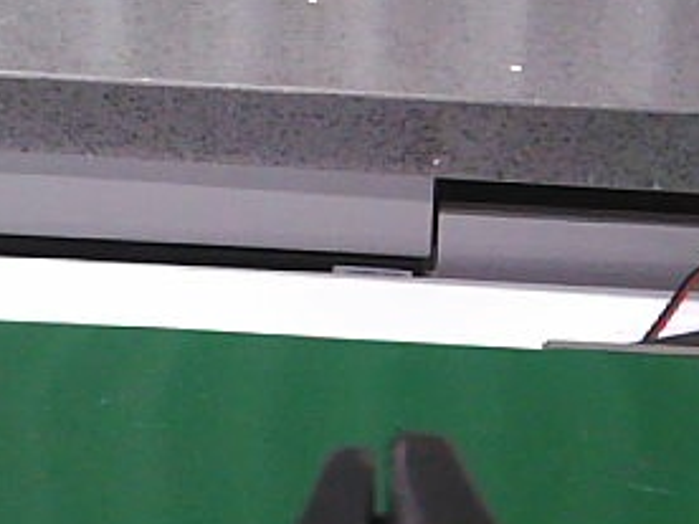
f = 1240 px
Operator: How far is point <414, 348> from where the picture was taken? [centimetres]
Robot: 38.4 centimetres
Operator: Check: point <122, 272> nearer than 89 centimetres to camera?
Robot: yes
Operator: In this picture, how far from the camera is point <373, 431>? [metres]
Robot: 0.341 metres
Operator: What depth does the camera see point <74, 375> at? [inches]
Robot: 14.6 inches
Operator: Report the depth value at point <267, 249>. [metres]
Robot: 0.590 metres
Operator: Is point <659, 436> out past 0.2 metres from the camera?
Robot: yes
